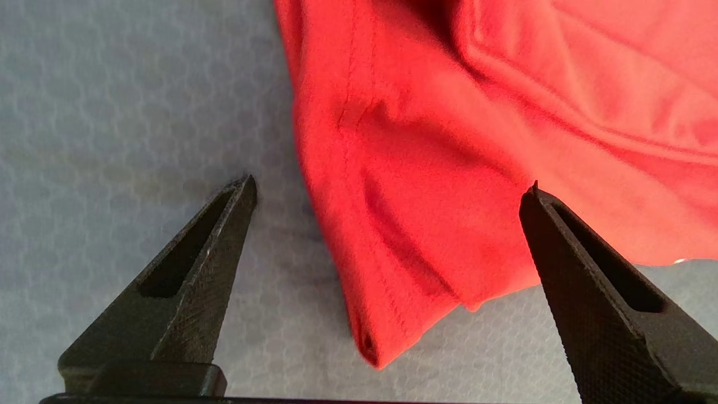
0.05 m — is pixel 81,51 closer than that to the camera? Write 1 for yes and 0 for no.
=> 0
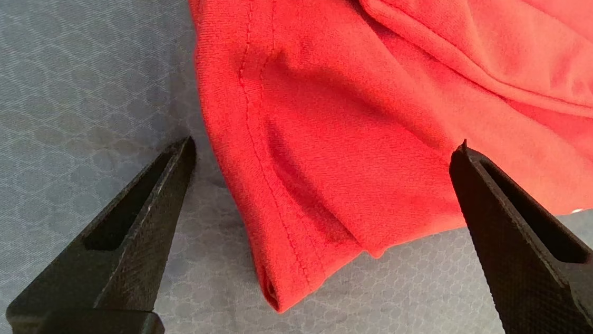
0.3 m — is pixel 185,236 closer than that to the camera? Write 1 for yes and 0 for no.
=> 1
